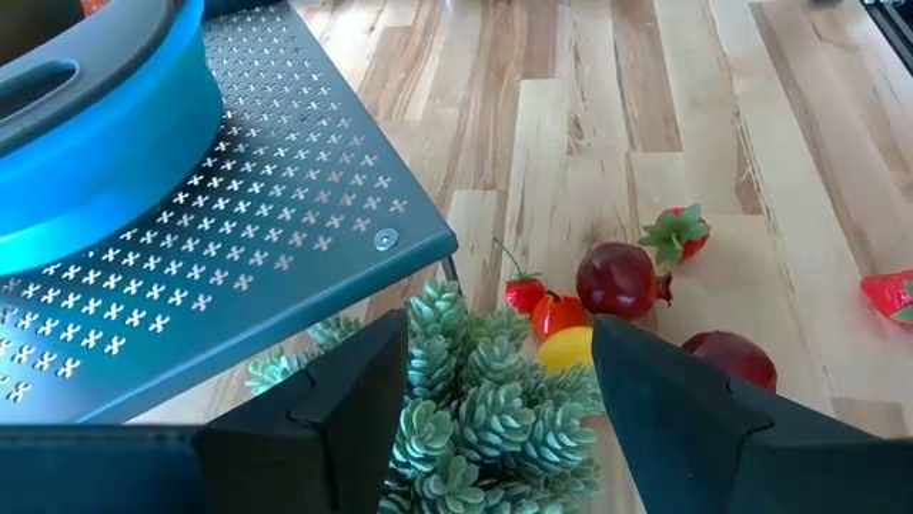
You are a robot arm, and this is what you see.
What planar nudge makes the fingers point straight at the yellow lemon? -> 4.8 cm to the right, 7.8 cm down
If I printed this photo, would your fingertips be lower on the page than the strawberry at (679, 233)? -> yes
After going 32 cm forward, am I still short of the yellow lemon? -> no
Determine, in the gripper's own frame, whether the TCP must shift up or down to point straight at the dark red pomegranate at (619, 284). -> down
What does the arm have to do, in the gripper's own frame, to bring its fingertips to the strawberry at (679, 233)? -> 13.2 cm to the right, 3.0 cm down, 19.2 cm forward
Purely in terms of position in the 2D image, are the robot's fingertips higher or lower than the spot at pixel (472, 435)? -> higher
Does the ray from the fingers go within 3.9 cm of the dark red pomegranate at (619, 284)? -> no
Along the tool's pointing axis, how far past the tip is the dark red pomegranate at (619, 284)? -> roughly 15.3 cm
